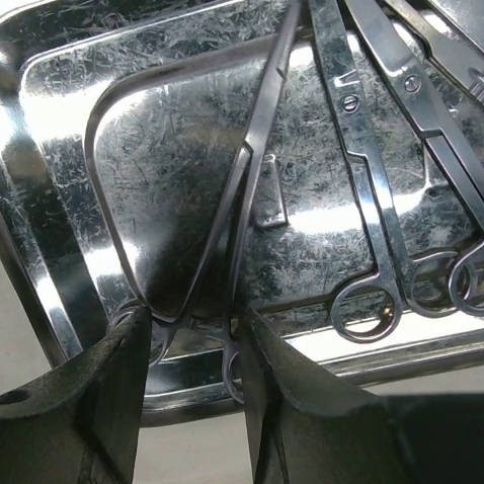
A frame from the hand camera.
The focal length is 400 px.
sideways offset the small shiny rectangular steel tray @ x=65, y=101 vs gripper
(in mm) left: 41 millimetres
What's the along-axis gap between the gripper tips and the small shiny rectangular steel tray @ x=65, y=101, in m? 0.039 metres
